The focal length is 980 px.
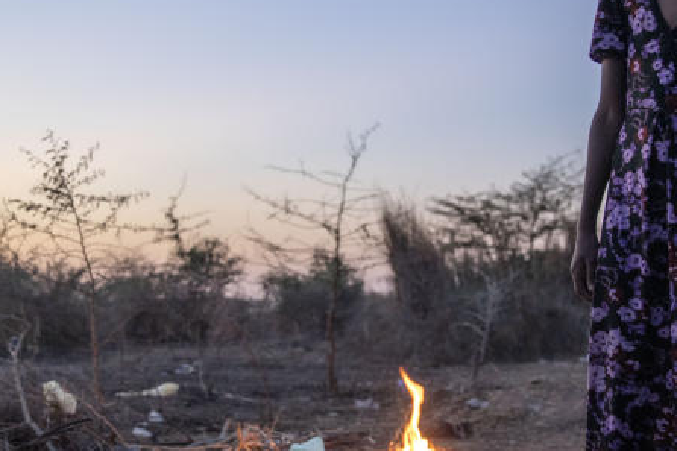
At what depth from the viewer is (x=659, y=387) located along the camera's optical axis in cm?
262

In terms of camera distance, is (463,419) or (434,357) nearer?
(463,419)

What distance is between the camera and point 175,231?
9.79 meters

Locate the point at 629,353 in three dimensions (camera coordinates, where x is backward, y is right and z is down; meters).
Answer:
(-2.65, 0.75, 0.33)

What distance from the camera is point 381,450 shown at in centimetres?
749

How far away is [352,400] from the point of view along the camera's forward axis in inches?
424

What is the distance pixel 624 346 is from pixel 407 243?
43.3ft

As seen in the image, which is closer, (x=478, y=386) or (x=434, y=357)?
(x=478, y=386)

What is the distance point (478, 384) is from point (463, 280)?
15.9 ft

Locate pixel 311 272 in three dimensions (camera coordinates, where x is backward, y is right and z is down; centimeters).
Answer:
(-1237, -34, 59)

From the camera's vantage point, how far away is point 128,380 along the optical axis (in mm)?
11071

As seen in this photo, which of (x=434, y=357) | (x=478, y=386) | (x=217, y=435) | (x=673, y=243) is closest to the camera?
(x=673, y=243)

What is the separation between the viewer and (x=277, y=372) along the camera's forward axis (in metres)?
13.1

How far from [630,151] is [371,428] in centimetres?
634

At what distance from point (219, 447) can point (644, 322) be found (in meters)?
4.56

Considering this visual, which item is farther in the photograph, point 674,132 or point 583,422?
point 583,422

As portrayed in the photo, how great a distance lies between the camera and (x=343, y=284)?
16.1 metres

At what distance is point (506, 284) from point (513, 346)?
1.46 m

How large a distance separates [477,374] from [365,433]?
4659mm

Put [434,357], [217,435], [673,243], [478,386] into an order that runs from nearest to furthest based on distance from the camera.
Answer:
[673,243] < [217,435] < [478,386] < [434,357]

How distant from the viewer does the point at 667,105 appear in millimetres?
2679

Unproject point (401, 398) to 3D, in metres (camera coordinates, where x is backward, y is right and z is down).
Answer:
(-10.76, 0.67, 1.87)

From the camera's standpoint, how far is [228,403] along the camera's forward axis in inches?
394
